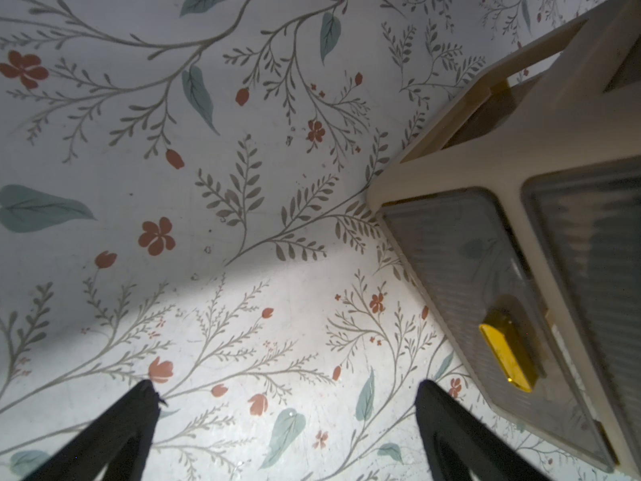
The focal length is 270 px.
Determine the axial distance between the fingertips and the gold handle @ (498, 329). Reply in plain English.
About 1.7 inches.
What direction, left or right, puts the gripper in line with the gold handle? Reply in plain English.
Easy: right.
